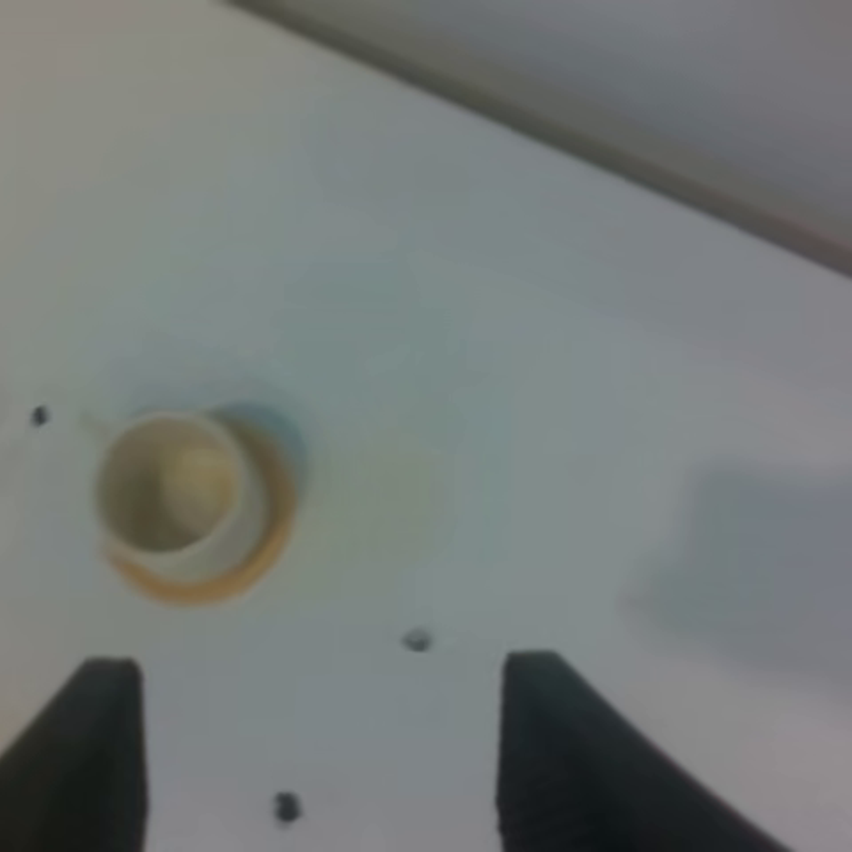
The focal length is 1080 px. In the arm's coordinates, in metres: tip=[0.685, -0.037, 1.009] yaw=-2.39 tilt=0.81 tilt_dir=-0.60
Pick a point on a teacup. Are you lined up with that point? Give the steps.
Teacup: at (174, 489)
Going straight down, the gripper lands at: (444, 811)
Gap right in the picture ≈ -0.091 m
Gap up in the picture ≈ 0.112 m
Picture right, in the arm's axes = (cos(yaw), sin(yaw)) = (cos(-2.39), sin(-2.39)) = (-0.731, -0.683)
Picture up, in the arm's axes = (-sin(yaw), cos(yaw)) = (0.683, -0.731)
Move = gap right * picture right + gap up * picture up = -0.091 * (-0.731, -0.683) + 0.112 * (0.683, -0.731) = (0.143, -0.020) m
Target = tip + move = (0.685, -0.037) + (0.143, -0.020) = (0.828, -0.057) m
Distance to move = sqrt(0.143^2 + (-0.020)^2) = 0.144 m
Lined up (within 0.02 m)? 0.144 >= 0.02, so no
